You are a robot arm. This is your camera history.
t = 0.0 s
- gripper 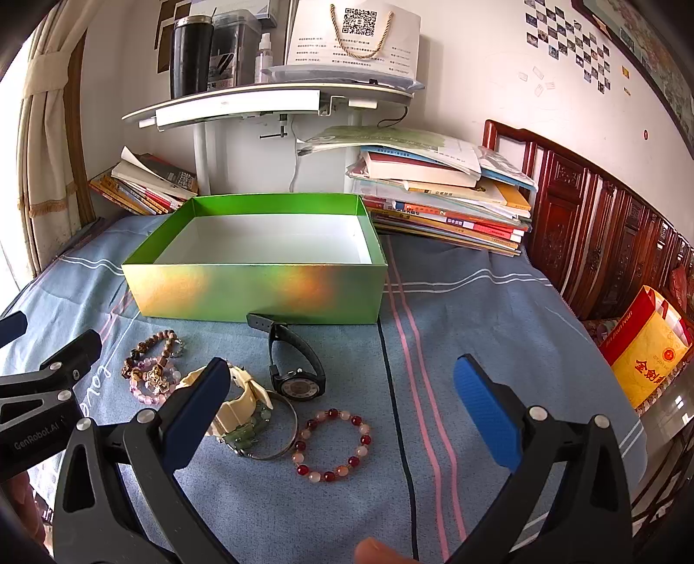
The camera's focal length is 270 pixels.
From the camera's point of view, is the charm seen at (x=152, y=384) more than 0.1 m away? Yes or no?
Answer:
Yes
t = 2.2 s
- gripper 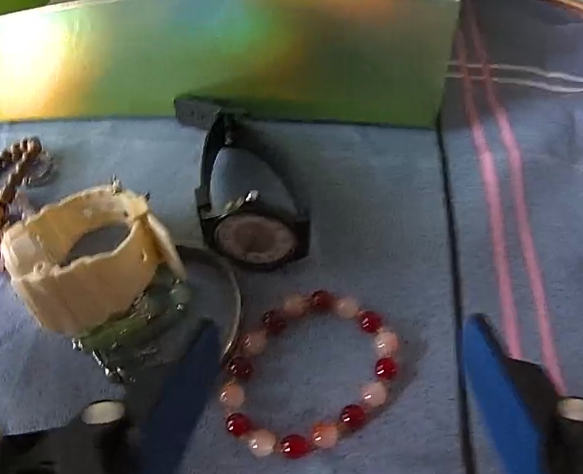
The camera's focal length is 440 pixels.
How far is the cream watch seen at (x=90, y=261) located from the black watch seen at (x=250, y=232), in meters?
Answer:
From the cream watch seen at (x=90, y=261) to the black watch seen at (x=250, y=232) it is 0.056 m.
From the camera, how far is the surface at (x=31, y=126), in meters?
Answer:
From the viewpoint of this photo, the surface at (x=31, y=126) is 0.232 m away.
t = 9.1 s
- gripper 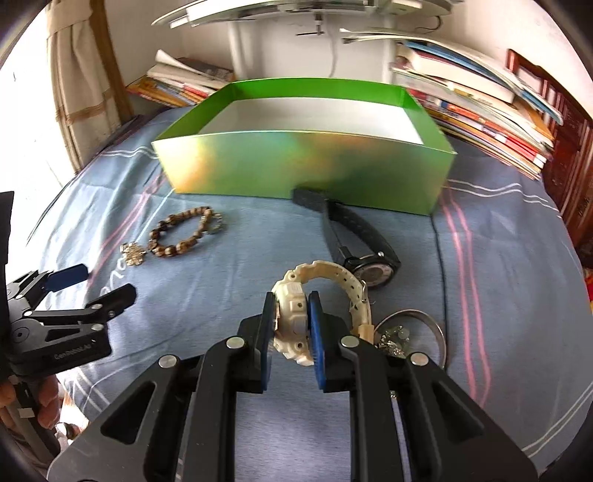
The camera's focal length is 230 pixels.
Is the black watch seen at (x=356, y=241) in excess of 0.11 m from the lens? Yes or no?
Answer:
Yes
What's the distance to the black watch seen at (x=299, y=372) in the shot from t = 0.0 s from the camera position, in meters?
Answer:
By my estimate, the black watch seen at (x=299, y=372) in the shot from t = 0.0 s is 0.182 m from the camera.
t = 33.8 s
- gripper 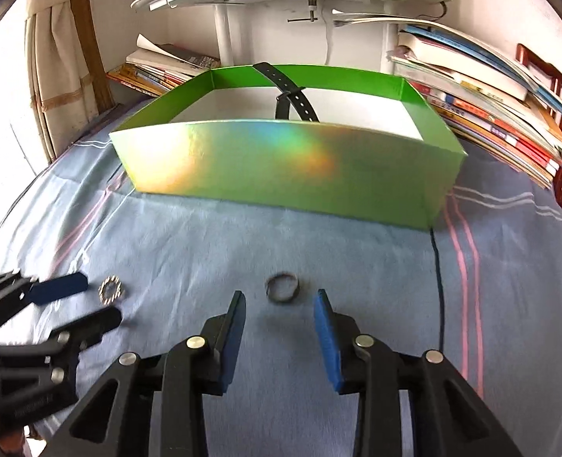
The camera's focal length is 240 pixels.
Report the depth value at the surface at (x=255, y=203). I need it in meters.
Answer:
Measured from the camera, the surface at (x=255, y=203) is 0.186 m away.
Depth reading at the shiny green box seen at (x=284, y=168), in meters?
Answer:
By my estimate, the shiny green box seen at (x=284, y=168) is 0.152 m from the camera.
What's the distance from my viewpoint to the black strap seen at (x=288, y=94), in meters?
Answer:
From the lens, the black strap seen at (x=288, y=94) is about 0.157 m away.
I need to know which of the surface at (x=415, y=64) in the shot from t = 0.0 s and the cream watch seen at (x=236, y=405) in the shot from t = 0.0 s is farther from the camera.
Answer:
From the camera's viewpoint, the farther of the surface at (x=415, y=64) in the shot from t = 0.0 s and the cream watch seen at (x=236, y=405) in the shot from t = 0.0 s is the surface at (x=415, y=64) in the shot from t = 0.0 s.
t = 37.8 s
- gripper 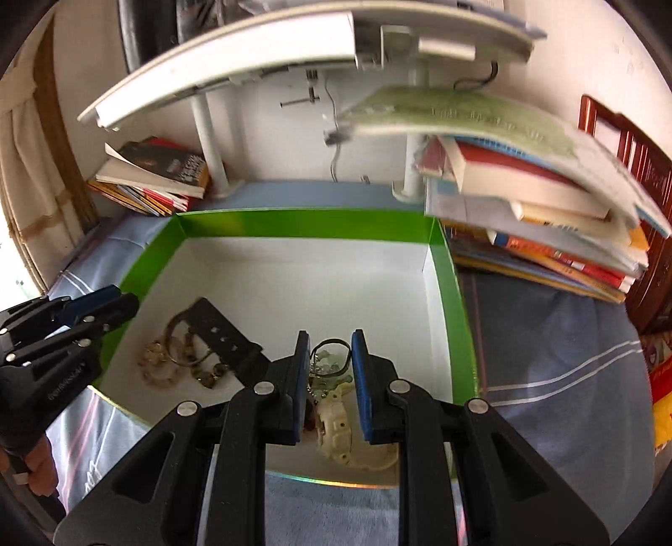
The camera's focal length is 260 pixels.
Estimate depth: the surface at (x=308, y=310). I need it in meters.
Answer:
The estimated depth of the surface at (x=308, y=310) from the camera is 0.233 m.
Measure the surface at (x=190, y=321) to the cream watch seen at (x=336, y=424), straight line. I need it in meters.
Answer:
Straight-line distance, the surface at (x=190, y=321) to the cream watch seen at (x=336, y=424): 0.096 m.
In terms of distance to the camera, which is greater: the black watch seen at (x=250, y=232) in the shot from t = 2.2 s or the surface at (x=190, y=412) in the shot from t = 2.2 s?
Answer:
Looking at the black watch seen at (x=250, y=232) in the shot from t = 2.2 s and the surface at (x=190, y=412) in the shot from t = 2.2 s, the one further back is the black watch seen at (x=250, y=232) in the shot from t = 2.2 s.
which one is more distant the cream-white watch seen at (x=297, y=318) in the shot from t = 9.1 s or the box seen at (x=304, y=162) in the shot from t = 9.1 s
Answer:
Of the cream-white watch seen at (x=297, y=318) in the shot from t = 9.1 s and the box seen at (x=304, y=162) in the shot from t = 9.1 s, the camera is farther from the box.
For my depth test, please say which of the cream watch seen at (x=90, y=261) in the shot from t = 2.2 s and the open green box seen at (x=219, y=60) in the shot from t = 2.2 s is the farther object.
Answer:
Of the cream watch seen at (x=90, y=261) in the shot from t = 2.2 s and the open green box seen at (x=219, y=60) in the shot from t = 2.2 s, the more remote from the camera is the open green box.
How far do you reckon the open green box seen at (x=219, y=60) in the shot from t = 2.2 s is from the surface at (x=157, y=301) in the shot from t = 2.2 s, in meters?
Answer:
The straight-line distance between the open green box seen at (x=219, y=60) in the shot from t = 2.2 s and the surface at (x=157, y=301) in the shot from t = 2.2 s is 0.111 m.
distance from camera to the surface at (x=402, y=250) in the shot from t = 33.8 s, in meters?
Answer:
The surface at (x=402, y=250) in the shot from t = 33.8 s lies at roughly 0.150 m from the camera.
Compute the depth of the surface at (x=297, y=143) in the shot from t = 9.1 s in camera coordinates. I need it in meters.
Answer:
The distance from the camera to the surface at (x=297, y=143) in the shot from t = 9.1 s comes out to 0.161 m.
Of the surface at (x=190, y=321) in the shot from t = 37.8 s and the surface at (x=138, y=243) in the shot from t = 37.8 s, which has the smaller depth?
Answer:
For the surface at (x=190, y=321) in the shot from t = 37.8 s versus the surface at (x=138, y=243) in the shot from t = 37.8 s, closer to the camera is the surface at (x=190, y=321) in the shot from t = 37.8 s.
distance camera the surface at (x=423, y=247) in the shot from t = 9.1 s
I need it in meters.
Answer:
The surface at (x=423, y=247) in the shot from t = 9.1 s appears at a camera distance of 0.170 m.
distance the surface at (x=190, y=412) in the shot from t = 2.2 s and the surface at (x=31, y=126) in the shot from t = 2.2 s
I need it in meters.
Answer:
A straight line from the surface at (x=190, y=412) in the shot from t = 2.2 s to the surface at (x=31, y=126) in the shot from t = 2.2 s would be 0.223 m long.
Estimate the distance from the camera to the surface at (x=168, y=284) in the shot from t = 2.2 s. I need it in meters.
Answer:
Looking through the camera, the surface at (x=168, y=284) in the shot from t = 2.2 s is about 0.157 m away.
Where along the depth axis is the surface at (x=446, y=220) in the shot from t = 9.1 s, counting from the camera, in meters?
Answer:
The photo places the surface at (x=446, y=220) in the shot from t = 9.1 s at a depth of 0.183 m.
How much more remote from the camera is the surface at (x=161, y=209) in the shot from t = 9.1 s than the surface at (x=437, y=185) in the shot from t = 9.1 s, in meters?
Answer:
Relative to the surface at (x=437, y=185) in the shot from t = 9.1 s, the surface at (x=161, y=209) in the shot from t = 9.1 s is further back by 0.063 m.
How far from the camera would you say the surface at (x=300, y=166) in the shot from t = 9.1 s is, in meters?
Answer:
By my estimate, the surface at (x=300, y=166) in the shot from t = 9.1 s is 0.179 m from the camera.
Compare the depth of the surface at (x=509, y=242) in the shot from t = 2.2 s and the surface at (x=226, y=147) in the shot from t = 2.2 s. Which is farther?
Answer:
Between the surface at (x=226, y=147) in the shot from t = 2.2 s and the surface at (x=509, y=242) in the shot from t = 2.2 s, the one that lies farther from the camera is the surface at (x=226, y=147) in the shot from t = 2.2 s.
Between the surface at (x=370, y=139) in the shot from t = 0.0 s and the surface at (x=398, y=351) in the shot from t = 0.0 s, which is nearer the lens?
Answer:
Of the surface at (x=398, y=351) in the shot from t = 0.0 s and the surface at (x=370, y=139) in the shot from t = 0.0 s, nearest the camera position is the surface at (x=398, y=351) in the shot from t = 0.0 s.
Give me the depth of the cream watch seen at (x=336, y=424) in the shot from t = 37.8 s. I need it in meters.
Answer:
In camera coordinates, the cream watch seen at (x=336, y=424) in the shot from t = 37.8 s has a depth of 0.124 m.
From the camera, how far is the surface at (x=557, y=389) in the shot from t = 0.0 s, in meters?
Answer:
The surface at (x=557, y=389) in the shot from t = 0.0 s lies at roughly 0.196 m from the camera.
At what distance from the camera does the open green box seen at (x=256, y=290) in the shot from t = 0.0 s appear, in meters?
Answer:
Seen from the camera, the open green box seen at (x=256, y=290) in the shot from t = 0.0 s lies at a depth of 0.235 m.
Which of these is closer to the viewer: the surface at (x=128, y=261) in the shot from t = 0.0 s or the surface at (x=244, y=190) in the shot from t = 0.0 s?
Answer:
Between the surface at (x=128, y=261) in the shot from t = 0.0 s and the surface at (x=244, y=190) in the shot from t = 0.0 s, the one closer to the camera is the surface at (x=128, y=261) in the shot from t = 0.0 s.
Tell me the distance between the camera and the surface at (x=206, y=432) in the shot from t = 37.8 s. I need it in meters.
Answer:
The surface at (x=206, y=432) in the shot from t = 37.8 s has a depth from the camera of 0.060 m.
